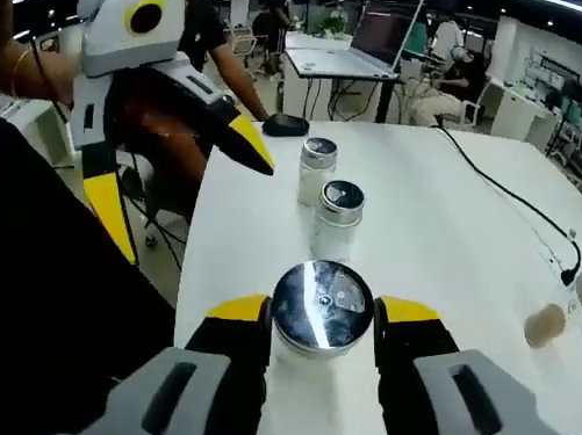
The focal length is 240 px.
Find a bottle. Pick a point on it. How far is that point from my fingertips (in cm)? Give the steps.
Where the fingertips would meet: at (342, 287), depth ≈ 12.8 cm
Bottle: at (318, 154), depth ≈ 29.2 cm
Ahead = object depth − fingertip depth = 29.2 − 12.8 = 16.4 cm
Right of the fingertips ≈ -1.5 cm
Down from the fingertips ≈ -9.5 cm
Straight-line distance = √(ahead² + right² + down²) = √(16.4² + (-1.5)² + (-9.5)²) = 19.0 cm
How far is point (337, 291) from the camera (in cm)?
12.3
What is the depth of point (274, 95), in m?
2.781
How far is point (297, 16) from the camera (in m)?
3.422
